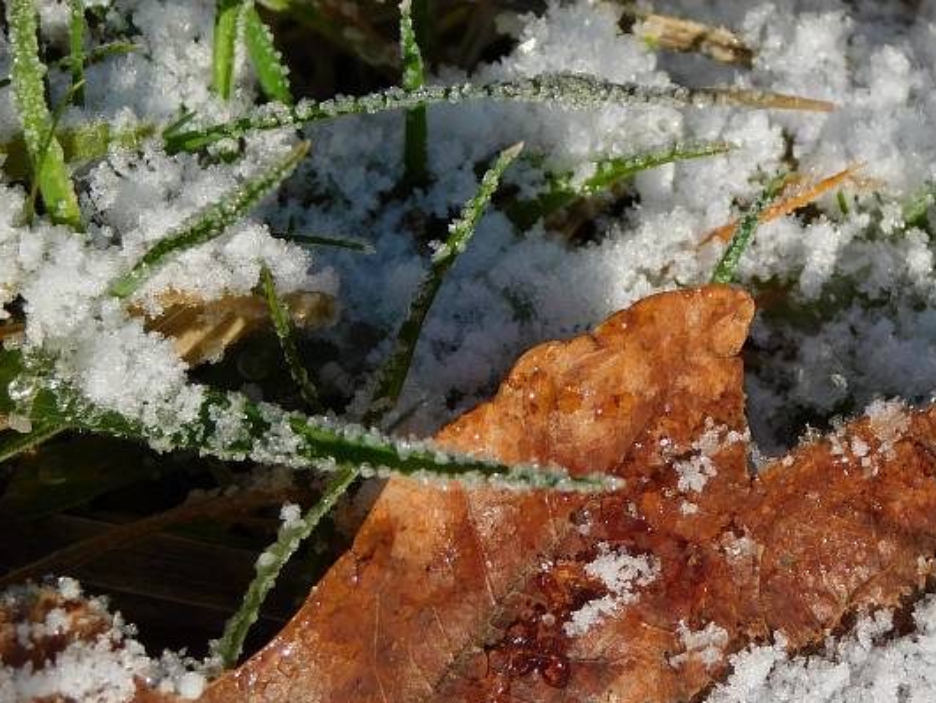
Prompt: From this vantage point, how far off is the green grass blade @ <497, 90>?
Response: approx. 13.6 cm

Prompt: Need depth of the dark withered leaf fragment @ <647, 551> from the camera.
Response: approx. 13.0 cm

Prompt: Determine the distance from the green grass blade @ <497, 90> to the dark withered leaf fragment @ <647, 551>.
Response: approx. 3.9 cm

